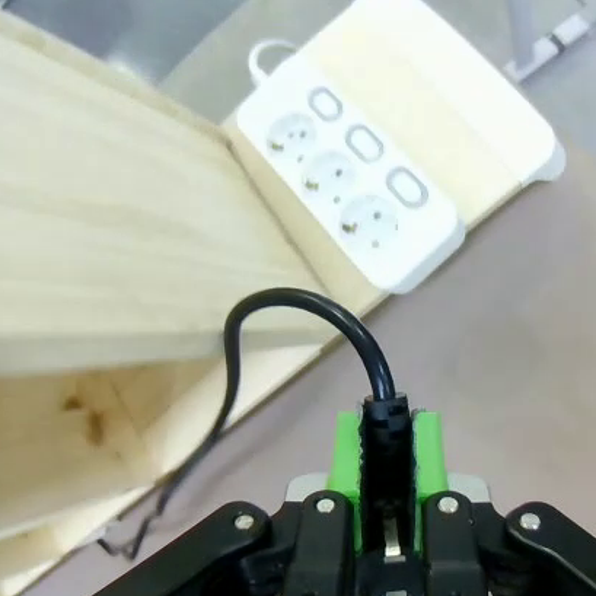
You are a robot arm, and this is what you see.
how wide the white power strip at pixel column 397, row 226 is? About 2.7 inches.
